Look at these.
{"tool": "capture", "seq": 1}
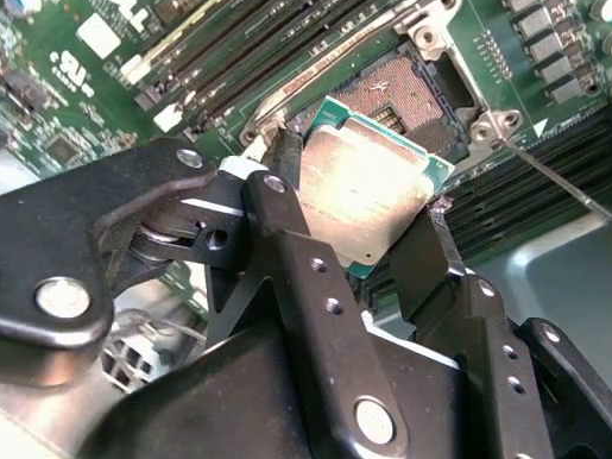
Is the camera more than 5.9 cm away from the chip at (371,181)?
yes
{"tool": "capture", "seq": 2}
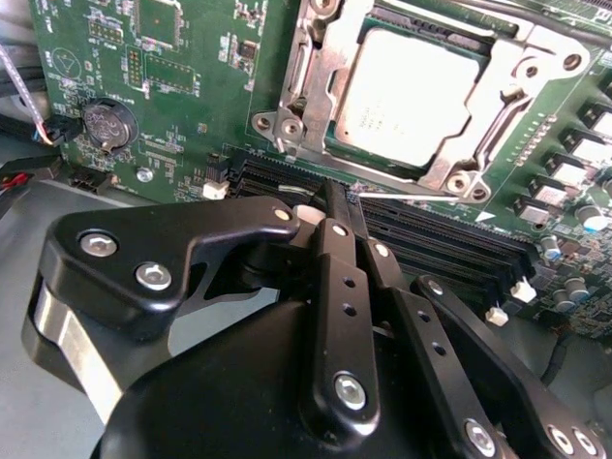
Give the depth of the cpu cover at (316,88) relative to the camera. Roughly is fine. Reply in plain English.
The cpu cover at (316,88) sits about 14 cm away.
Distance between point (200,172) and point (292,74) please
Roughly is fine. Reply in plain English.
Close to 7 cm.
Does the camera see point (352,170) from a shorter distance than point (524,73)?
no
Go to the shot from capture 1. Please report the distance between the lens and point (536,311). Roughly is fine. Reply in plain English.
About 20 cm from the camera.
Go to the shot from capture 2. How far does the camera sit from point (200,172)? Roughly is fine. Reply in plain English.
Close to 18 cm.
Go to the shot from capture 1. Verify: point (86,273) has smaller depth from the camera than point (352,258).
yes
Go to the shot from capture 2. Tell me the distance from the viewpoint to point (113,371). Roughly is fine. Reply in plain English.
The camera is 6 cm from point (113,371).
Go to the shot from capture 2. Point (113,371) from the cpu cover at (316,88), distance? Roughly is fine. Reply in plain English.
I'd say 11 cm.
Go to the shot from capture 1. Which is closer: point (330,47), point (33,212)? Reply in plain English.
Point (33,212) is closer.
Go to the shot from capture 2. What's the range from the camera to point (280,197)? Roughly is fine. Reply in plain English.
Point (280,197) sits about 17 cm away.
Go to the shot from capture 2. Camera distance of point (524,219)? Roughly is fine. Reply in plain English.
About 16 cm from the camera.
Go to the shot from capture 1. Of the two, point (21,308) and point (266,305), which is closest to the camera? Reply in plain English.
Point (21,308).
